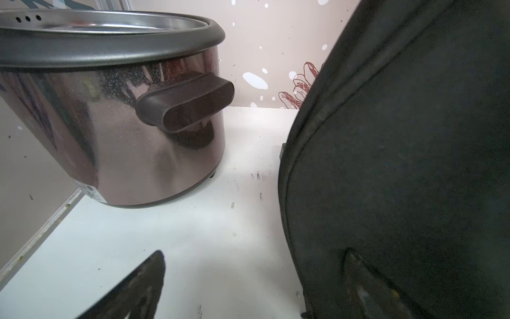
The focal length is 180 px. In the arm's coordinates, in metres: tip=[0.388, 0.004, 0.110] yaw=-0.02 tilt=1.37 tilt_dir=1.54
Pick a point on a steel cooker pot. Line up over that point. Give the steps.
Steel cooker pot: at (112, 85)
Spot straight below the gripper: (250, 312)
Gap right in the image ≈ -0.097 m
Gap up in the image ≈ 0.079 m
Image right, in the arm's axes = (cos(yaw), sin(yaw)) = (cos(-0.02), sin(-0.02)) = (1.000, -0.020)
Image up, in the arm's axes = (-sin(yaw), cos(yaw)) = (0.020, 1.000)
Move = gap right × image right + gap up × image up = -0.097 × (1.000, -0.020) + 0.079 × (0.020, 1.000) = (-0.095, 0.081) m
Target = tip + move = (0.388, 0.004) + (-0.095, 0.081) = (0.293, 0.085) m
Distance to move = √((-0.095)² + 0.081²) = 0.125 m
Lined up already (within 0.02 m)? 0.125 ≥ 0.02, so no
